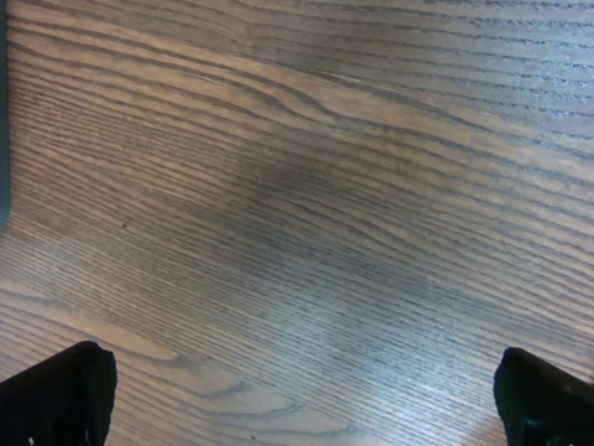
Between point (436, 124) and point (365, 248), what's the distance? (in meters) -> About 0.060 meters
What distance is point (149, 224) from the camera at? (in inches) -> About 8.4 inches
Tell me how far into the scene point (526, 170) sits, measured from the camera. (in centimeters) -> About 15.3 centimeters
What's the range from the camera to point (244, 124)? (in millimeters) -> About 182 millimeters
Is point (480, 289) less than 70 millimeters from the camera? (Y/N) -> N
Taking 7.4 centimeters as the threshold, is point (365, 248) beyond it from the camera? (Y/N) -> Y
